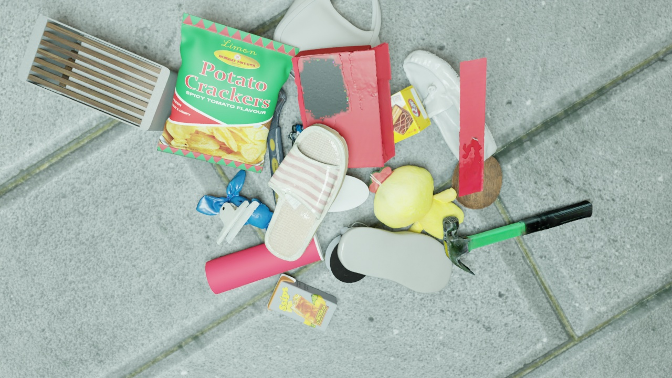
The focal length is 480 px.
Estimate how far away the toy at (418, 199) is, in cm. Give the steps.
Opposite edges: (374, 193), (464, 214)
Real size ≈ 17.9 cm
Size in the image = √((464 − 374)² + (214 − 193)²) = 92 px
Distance = focal length × real size / size in the image = 480 × 17.9 / 92 = 93.4 cm
